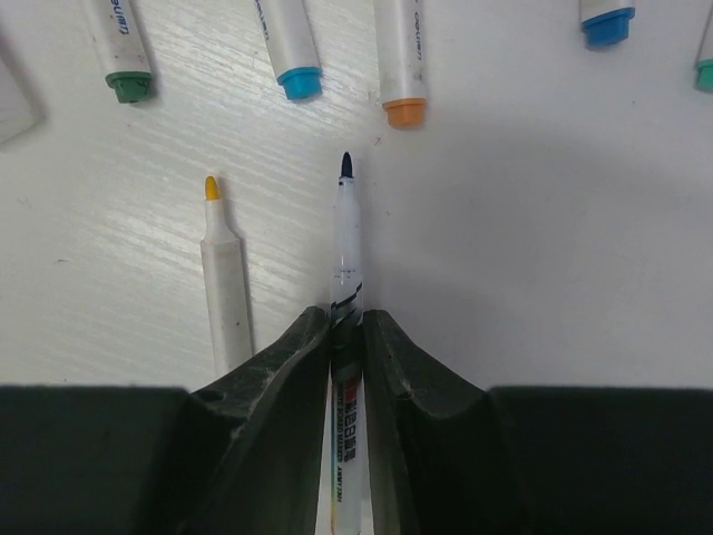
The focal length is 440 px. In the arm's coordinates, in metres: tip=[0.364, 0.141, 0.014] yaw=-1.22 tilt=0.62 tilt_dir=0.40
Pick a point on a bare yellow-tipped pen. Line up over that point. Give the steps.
Bare yellow-tipped pen: at (212, 184)
Spot straight below the gripper: (346, 318)
Gap right in the image ≈ -0.041 m
Gap up in the image ≈ 0.045 m
Image right, in the arm's axes = (cos(yaw), sin(yaw)) = (cos(-1.22), sin(-1.22)) = (0.344, -0.939)
Image up, in the arm's axes = (-sin(yaw), cos(yaw)) = (0.939, 0.344)
Move = gap right · image right + gap up · image up = -0.041 · (0.344, -0.939) + 0.045 · (0.939, 0.344) = (0.028, 0.054) m
New position = tip + move = (0.364, 0.141) + (0.028, 0.054) = (0.392, 0.195) m
Distance to move = √(0.028² + 0.054²) = 0.061 m
Lined up to begin with (within 0.02 m)? 0.061 ≥ 0.02, so no
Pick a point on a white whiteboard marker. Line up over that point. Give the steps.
White whiteboard marker: at (109, 17)
Spot straight below the gripper: (346, 318)
Gap right in the image ≈ -0.066 m
Gap up in the image ≈ 0.091 m
Image right, in the arm's axes = (cos(yaw), sin(yaw)) = (cos(-1.22), sin(-1.22)) = (0.344, -0.939)
Image up, in the arm's axes = (-sin(yaw), cos(yaw)) = (0.939, 0.344)
Move = gap right · image right + gap up · image up = -0.066 · (0.344, -0.939) + 0.091 · (0.939, 0.344) = (0.063, 0.093) m
New position = tip + move = (0.364, 0.141) + (0.063, 0.093) = (0.427, 0.234) m
Distance to move = √(0.063² + 0.093²) = 0.112 m
Lined up to begin with (within 0.02 m)? 0.112 ≥ 0.02, so no
